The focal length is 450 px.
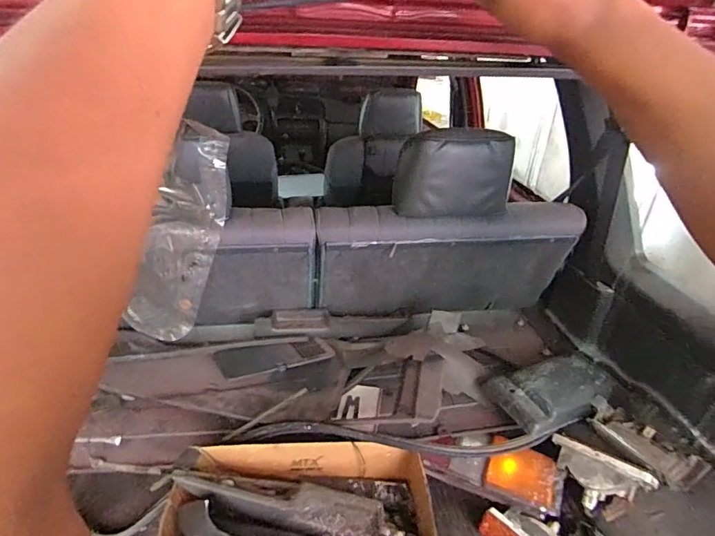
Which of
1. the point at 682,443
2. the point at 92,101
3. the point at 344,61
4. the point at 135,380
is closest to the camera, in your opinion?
the point at 92,101

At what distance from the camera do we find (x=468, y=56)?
0.410 meters

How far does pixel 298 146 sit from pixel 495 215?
200.6cm

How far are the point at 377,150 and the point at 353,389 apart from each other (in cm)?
112.5

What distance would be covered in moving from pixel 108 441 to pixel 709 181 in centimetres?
101.6

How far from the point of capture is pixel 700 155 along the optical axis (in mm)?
280

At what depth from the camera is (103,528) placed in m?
0.779

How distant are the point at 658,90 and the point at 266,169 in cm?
184.5

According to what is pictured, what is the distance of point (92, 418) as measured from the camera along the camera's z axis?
91.2 cm

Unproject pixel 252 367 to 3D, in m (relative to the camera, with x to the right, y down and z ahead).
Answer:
(-0.242, 0.230, 1.034)

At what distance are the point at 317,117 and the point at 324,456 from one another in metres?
2.305

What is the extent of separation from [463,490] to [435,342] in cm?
30.6

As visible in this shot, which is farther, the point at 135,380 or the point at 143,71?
the point at 135,380

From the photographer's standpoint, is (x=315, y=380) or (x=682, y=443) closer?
(x=682, y=443)

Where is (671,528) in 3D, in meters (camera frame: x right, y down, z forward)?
(0.518, 0.429, 0.736)

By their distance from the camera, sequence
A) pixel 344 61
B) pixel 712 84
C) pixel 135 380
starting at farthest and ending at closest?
pixel 135 380
pixel 344 61
pixel 712 84

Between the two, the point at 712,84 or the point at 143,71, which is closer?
the point at 143,71

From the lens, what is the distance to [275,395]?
3.202ft

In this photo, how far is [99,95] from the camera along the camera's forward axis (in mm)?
140

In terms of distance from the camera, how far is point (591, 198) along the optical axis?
1.060 meters

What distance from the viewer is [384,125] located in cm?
181.5

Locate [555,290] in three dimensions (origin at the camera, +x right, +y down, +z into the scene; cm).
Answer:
(52.8, 6.0, 119.2)

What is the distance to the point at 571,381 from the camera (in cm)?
90.7
